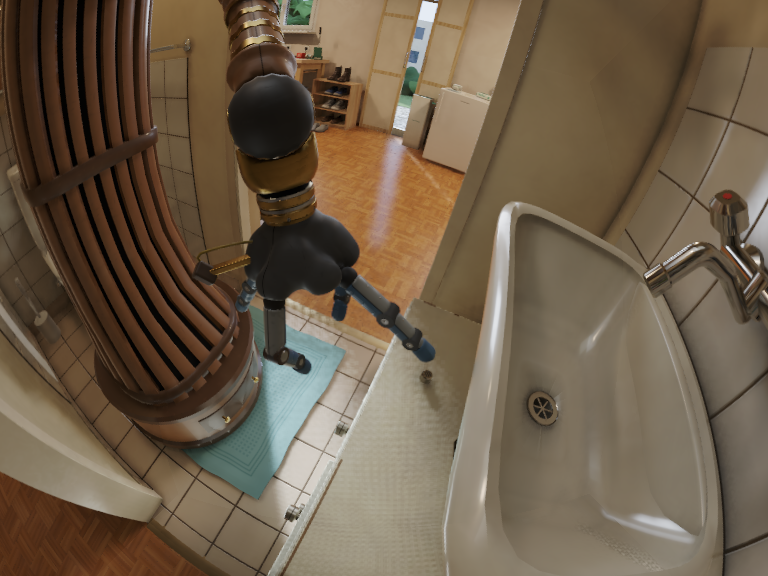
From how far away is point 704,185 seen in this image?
0.887 feet

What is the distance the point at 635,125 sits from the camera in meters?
0.438

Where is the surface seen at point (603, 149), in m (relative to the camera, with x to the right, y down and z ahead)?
(0.491, -0.310, 0.507)

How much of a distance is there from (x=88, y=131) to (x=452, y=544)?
0.816m

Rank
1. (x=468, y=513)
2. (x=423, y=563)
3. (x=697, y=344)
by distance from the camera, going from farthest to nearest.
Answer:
(x=423, y=563) > (x=697, y=344) > (x=468, y=513)

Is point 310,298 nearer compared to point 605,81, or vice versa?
point 605,81

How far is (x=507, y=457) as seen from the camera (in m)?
0.279

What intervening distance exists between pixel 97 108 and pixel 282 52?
1.646ft

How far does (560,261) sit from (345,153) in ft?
9.400

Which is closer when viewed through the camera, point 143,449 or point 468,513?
point 468,513

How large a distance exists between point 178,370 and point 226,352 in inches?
6.38

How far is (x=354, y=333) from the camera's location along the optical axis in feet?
4.284

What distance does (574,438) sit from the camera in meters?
0.303

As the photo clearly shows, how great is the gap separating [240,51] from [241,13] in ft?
0.312

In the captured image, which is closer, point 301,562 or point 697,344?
point 697,344

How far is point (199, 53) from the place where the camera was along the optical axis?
25.92 inches

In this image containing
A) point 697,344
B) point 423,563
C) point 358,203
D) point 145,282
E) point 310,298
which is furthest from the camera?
point 358,203

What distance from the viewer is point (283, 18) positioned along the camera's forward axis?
2962mm

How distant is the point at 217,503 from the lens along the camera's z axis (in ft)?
2.264

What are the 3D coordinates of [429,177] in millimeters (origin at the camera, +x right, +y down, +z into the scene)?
(441, -1070, 2796)

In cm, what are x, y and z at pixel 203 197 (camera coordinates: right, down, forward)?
(-73.5, -36.8, 105.3)

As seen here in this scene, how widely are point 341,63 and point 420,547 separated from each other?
14.805ft

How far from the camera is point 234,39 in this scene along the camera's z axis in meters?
0.224
